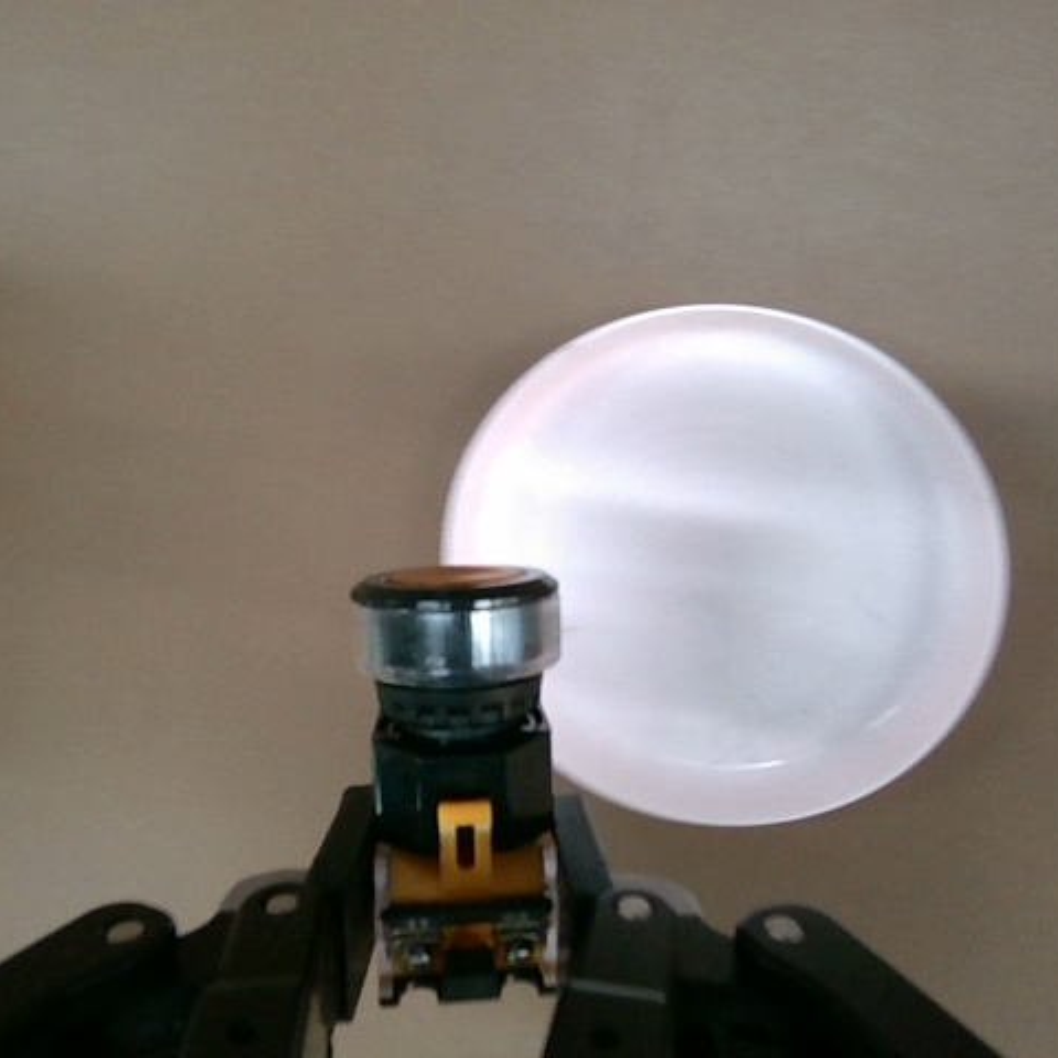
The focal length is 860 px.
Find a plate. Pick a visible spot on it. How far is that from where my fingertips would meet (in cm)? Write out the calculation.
Where the fingertips would meet: at (473, 843), depth: about 16.4 cm
Plate: at (761, 516), depth: about 29.2 cm
Forward = object depth - fingertip depth = 29.2 - 16.4 = 12.8 cm
Right of the fingertips: about 9.0 cm
Down from the fingertips: about -6.5 cm
Straight-line distance = sqrt(forward^2 + right^2 + down^2) = sqrt(12.8^2 + 9.0^2 + (-6.5)^2) = 16.9 cm
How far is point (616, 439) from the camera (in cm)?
29.8
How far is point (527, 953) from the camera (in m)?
0.133
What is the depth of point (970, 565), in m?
0.268
